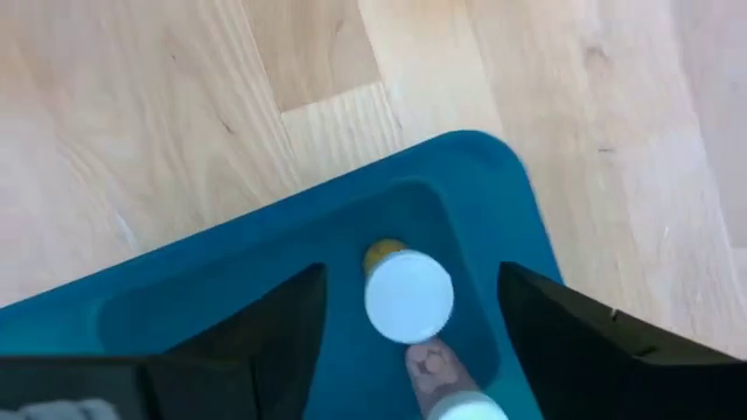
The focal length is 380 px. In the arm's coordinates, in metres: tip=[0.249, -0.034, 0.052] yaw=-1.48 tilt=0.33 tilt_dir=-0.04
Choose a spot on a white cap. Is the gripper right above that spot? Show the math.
White cap: pixel (409, 284)
Going straight down, the gripper lands at: (411, 275)
Offset right in the picture ≈ -0.001 m
Offset up in the picture ≈ -0.003 m
Picture right, in the arm's axes = (cos(yaw), sin(yaw)) = (cos(-1.48), sin(-1.48)) = (0.091, -0.996)
Picture up, in the arm's axes = (-sin(yaw), cos(yaw)) = (0.996, 0.091)
Move = offset right * picture right + offset up * picture up = -0.001 * (0.091, -0.996) + (-0.003) * (0.996, 0.091) = (-0.003, 0.001) m
Target = tip + move = (0.249, -0.034) + (-0.003, 0.001) = (0.246, -0.033) m
Length of the move = sqrt((-0.003)^2 + 0.001^2) = 0.003 m
Lined up (within 0.02 m)? 0.003 < 0.02, so yes
